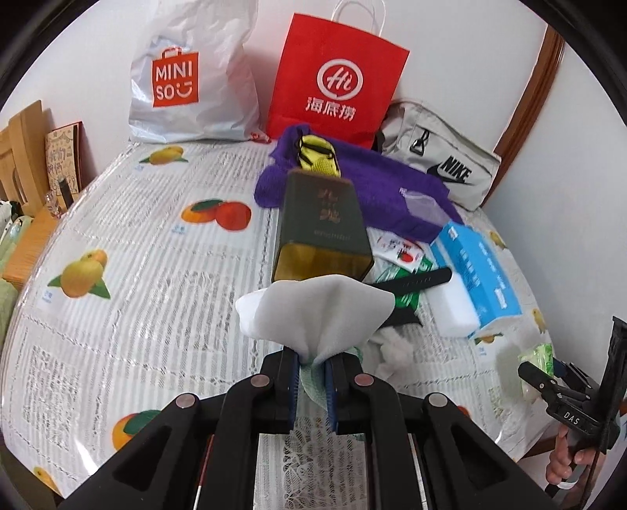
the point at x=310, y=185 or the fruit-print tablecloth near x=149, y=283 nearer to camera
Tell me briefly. That would be the fruit-print tablecloth near x=149, y=283.
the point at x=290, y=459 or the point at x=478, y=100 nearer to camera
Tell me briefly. That would be the point at x=290, y=459.
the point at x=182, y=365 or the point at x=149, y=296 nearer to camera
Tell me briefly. That would be the point at x=182, y=365.
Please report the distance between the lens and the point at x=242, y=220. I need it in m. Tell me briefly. Somewhere near 0.265 m.
